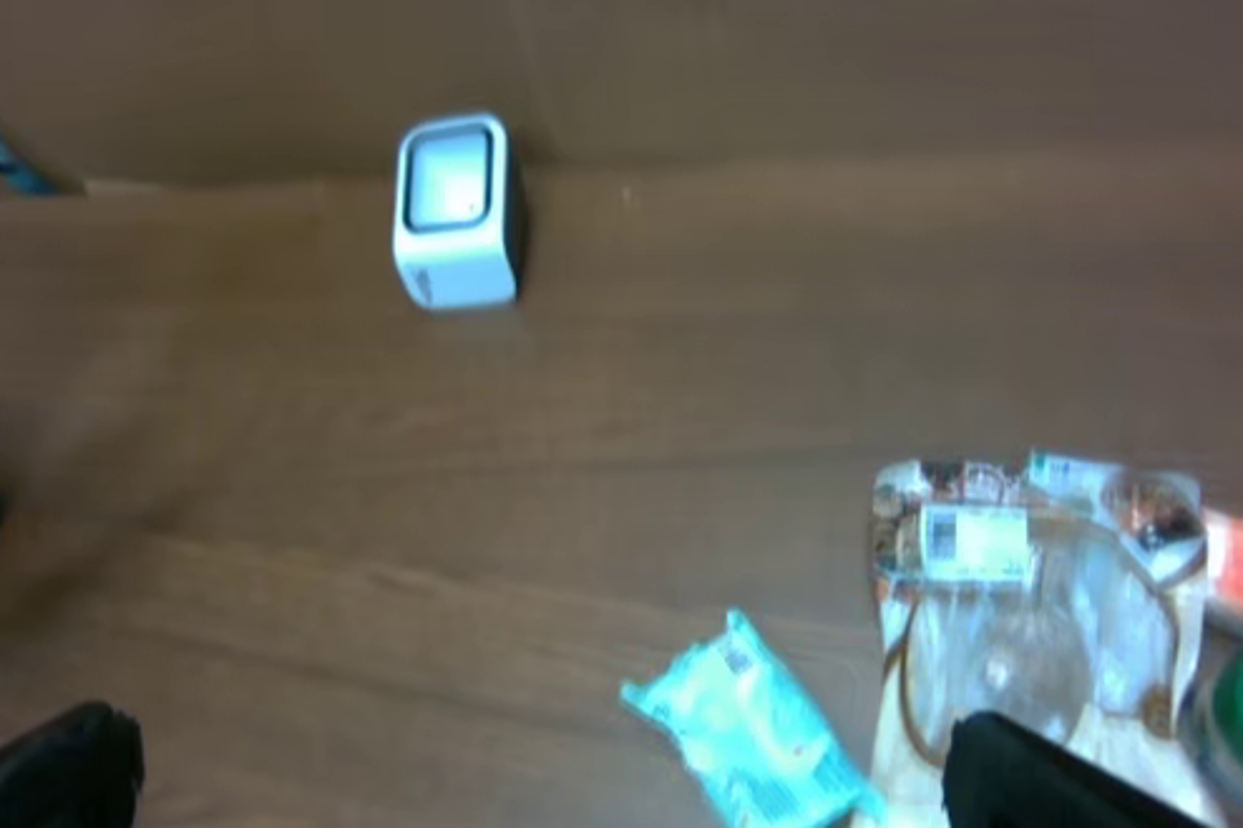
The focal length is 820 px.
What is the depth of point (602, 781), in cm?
44.4
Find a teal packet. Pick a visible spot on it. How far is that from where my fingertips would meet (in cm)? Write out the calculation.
Where the fingertips would meet: at (557, 749), depth ~ 9.5 cm
Teal packet: at (730, 705), depth ~ 42.2 cm
Ahead = object depth - fingertip depth = 42.2 - 9.5 = 32.7 cm
Right of the fingertips ~ 8.9 cm
Down from the fingertips ~ 9.8 cm
Total distance = sqrt(ahead**2 + right**2 + down**2) = sqrt(32.7**2 + 8.9**2 + 9.8**2) = 35.3 cm
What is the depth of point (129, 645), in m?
0.58
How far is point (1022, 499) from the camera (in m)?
0.41
